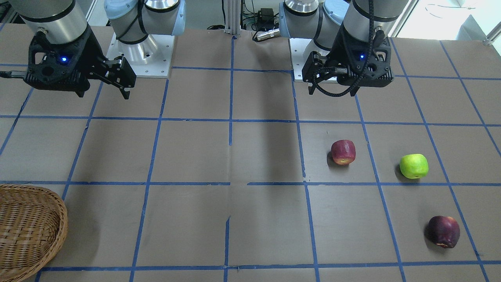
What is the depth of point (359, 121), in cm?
99.2
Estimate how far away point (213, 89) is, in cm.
103.6
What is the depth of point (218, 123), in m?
0.958
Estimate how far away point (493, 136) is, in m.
0.991
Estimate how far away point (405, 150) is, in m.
0.945
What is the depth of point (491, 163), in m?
0.935
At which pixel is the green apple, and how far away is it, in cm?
(412, 166), 84.0 cm
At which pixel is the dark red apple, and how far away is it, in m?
(444, 231), 0.746 m
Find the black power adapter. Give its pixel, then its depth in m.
(265, 22), 2.224 m
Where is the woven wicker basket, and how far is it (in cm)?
(34, 221), 75.2 cm
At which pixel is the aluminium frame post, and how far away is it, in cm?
(232, 23), 114.9 cm
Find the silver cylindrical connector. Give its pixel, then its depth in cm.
(270, 33), 117.5 cm
